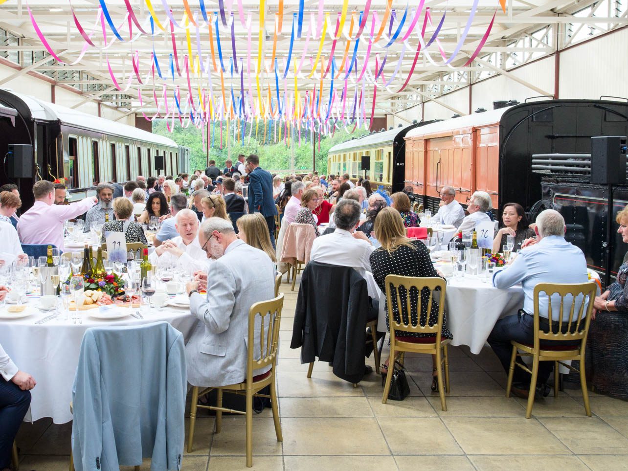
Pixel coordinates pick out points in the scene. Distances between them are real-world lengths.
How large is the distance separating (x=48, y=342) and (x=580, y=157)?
7565mm

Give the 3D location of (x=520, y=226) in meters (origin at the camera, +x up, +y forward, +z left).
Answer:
(0.12, 7.70, -2.51)

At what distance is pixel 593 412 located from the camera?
4429 millimetres

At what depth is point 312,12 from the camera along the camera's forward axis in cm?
1482

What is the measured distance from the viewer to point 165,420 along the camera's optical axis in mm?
2917

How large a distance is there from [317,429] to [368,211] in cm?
384

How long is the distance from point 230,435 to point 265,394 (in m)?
0.33

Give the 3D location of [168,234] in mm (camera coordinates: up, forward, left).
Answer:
(15, 5980, 1455)

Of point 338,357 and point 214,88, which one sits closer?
point 338,357

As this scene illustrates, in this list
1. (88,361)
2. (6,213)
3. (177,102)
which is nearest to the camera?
(88,361)

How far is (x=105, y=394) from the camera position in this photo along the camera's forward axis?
2799 mm

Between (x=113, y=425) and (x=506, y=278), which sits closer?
(x=113, y=425)

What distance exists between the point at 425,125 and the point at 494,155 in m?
6.48

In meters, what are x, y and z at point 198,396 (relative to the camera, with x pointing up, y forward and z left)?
(-1.01, 3.83, 0.73)

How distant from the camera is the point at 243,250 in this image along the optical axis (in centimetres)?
362

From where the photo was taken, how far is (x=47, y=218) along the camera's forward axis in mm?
6033

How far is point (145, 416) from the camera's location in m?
2.95

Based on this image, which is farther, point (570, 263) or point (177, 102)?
point (177, 102)

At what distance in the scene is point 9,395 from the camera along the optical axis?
3057mm

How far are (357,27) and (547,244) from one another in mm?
12840

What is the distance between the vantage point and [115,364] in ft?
9.30

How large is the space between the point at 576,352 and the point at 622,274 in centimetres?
76

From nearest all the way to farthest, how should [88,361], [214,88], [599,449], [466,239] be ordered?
[88,361] < [599,449] < [466,239] < [214,88]
